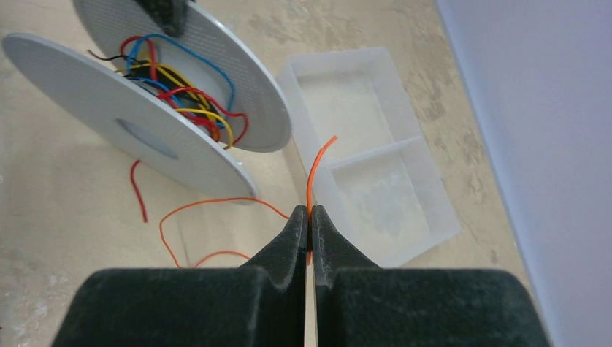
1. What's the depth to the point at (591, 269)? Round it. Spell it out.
fifty centimetres
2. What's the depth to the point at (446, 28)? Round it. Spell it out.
sixty-four centimetres
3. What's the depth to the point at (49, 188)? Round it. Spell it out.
thirty-one centimetres
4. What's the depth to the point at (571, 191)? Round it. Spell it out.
fifty-one centimetres
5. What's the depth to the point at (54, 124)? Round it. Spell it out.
thirty-two centimetres
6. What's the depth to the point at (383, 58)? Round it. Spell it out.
forty-eight centimetres
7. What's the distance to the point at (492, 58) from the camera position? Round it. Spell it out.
sixty centimetres
